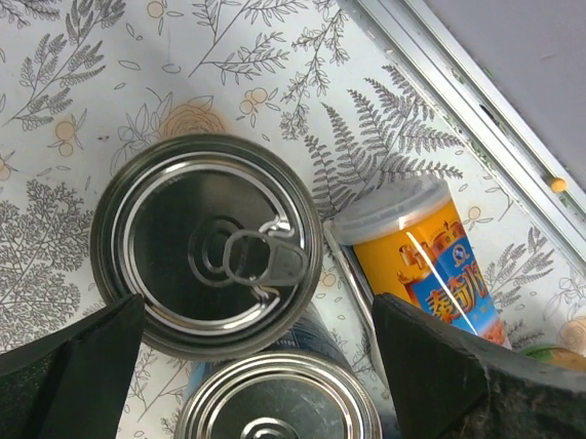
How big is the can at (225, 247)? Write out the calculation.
Actual size ≈ 8.5 cm
Opposite edges: (91, 247), (321, 247)
Apparent size = 321 - 91 = 230 px
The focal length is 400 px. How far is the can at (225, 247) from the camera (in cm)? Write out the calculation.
Depth = focal length * actual size / apparent size = 400 * 8.5 / 230 = 14.8 cm
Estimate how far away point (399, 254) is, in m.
0.202
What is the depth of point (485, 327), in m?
0.209
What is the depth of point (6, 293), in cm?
25.6
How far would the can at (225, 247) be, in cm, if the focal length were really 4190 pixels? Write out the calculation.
Depth = focal length * actual size / apparent size = 4190 * 8.5 / 230 = 154.8 cm
